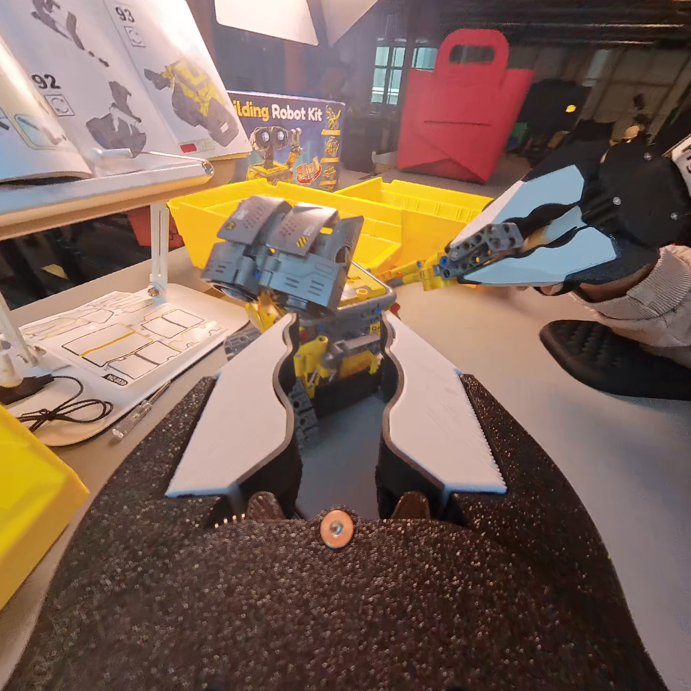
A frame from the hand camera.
<question>Work out how far the surface at 88,149 is from the surface at 627,637. Answer in a sentence.</question>
<answer>I get 32.8 centimeters.</answer>
<question>I want to know how far the surface at 257,240 is from the surface at 588,147. Answer in a sentence.</question>
<answer>I'd say 22.4 centimeters.</answer>
<question>For this image, determine the depth of the surface at 116,445. Answer in a sentence.</question>
<answer>Its depth is about 22.9 centimeters.</answer>
<question>Is it the case that the surface at 561,149 is closer to the camera than the surface at 627,637? (yes/no)</question>
<answer>no</answer>
